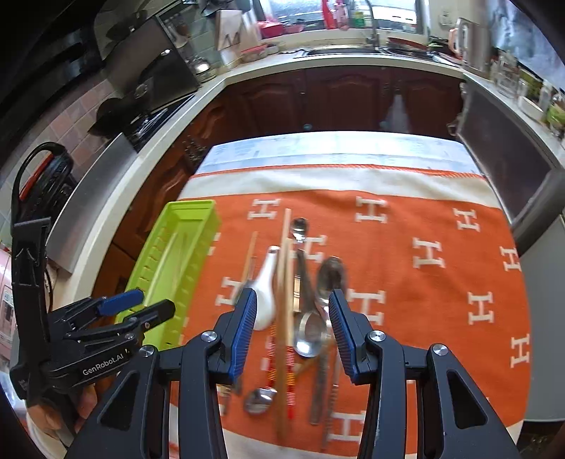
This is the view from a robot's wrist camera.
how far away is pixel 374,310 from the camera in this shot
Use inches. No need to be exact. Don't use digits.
ten inches
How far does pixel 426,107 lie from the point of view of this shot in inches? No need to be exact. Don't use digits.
twenty-eight inches
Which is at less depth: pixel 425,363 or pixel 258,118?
pixel 425,363
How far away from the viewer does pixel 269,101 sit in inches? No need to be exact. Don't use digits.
thirty-three inches
